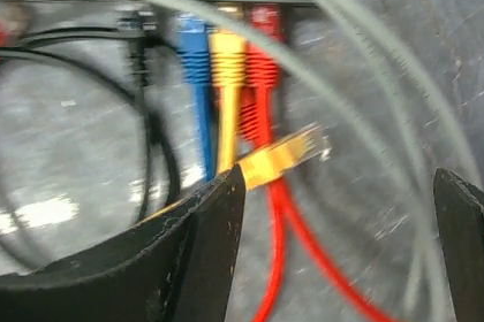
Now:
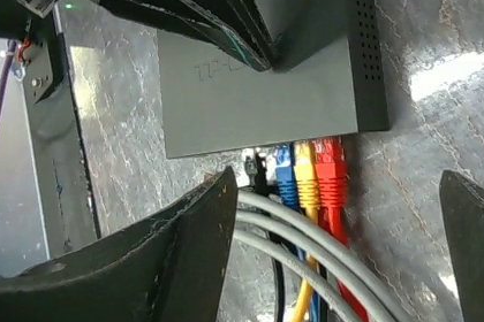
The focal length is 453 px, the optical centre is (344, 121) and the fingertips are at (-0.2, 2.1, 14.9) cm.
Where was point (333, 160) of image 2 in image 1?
[276, 34]
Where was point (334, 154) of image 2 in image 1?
[276, 26]
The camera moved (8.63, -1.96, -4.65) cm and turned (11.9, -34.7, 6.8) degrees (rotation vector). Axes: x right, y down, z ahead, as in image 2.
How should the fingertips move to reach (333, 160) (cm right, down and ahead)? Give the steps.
Match in image 1: (276, 34)
Lens distortion: small
Without the rotation = (276, 34) rotated by (-11.9, 34.7, -6.8) degrees = (560, 120)
Disparity in x = 560 - 333 = 227 px
Pixels from centre = 560 - 344 = 216 px
Depth = (focal length * move right - pixels from centre * move ahead) / disparity = (453 * 8.63 - 216 * (-4.65)) / 227 = (3909.39 - (-1004.4)) / 227 = 4913.79 / 227 = 21.6 cm
Right of the camera = (x - centre x) * depth / focal length = (333 - 344) * 21.6 / 453 = -0.5 cm
Down from the camera = (y - centre y) * depth / focal length = (160 - 121) * 21.6 / 453 = 1.9 cm
Offset = (right, down, depth) - fingertips = (-0.5, 1.9, 21.6) - (-0.2, 2.1, 14.9) = (-0.3, -0.2, 6.7) cm
Between the fingers? no
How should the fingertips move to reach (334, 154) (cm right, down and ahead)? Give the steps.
Match in image 1: (276, 26)
Lens distortion: small
Without the rotation = (276, 26) rotated by (-11.9, 34.7, -6.8) degrees = (559, 111)
Disparity in x = 559 - 334 = 225 px
Pixels from centre = 559 - 344 = 215 px
Depth = (focal length * move right - pixels from centre * move ahead) / disparity = (453 * 8.63 - 215 * (-4.65)) / 225 = (3909.39 - (-999.75)) / 225 = 4909.14 / 225 = 21.8 cm
Right of the camera = (x - centre x) * depth / focal length = (334 - 344) * 21.8 / 453 = -0.5 cm
Down from the camera = (y - centre y) * depth / focal length = (154 - 121) * 21.8 / 453 = 1.6 cm
Offset = (right, down, depth) - fingertips = (-0.5, 1.6, 21.8) - (-0.2, 2.1, 14.9) = (-0.3, -0.5, 6.9) cm
Between the fingers? no
